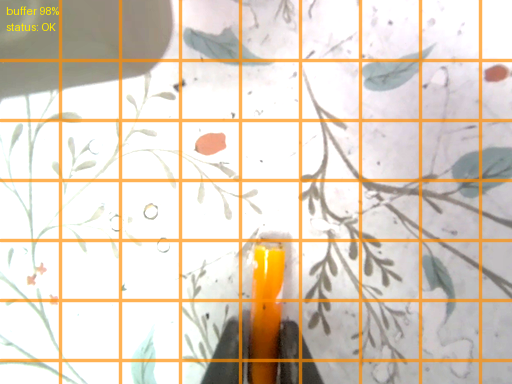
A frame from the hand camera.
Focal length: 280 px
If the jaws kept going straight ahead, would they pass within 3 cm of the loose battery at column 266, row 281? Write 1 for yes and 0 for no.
1
